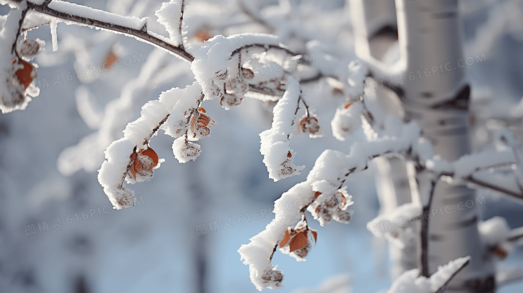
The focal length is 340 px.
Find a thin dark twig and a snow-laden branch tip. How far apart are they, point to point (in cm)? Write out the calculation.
Thin dark twig: pixel (424, 236), depth ≈ 33.9 cm
Snow-laden branch tip: pixel (318, 201), depth ≈ 23.7 cm
Offset across the image ≈ 13.2 cm
Depth offset = 33.9 - 23.7 = 10.2 cm
Straight-line distance = √(offset across the image² + depth offset²) = √(13.2² + 10.2²) = 16.7 cm
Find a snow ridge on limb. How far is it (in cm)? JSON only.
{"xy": [137, 147], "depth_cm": 22.5}
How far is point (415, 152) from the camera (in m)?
0.353
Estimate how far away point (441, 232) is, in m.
0.387
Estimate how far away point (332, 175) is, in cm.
24.0
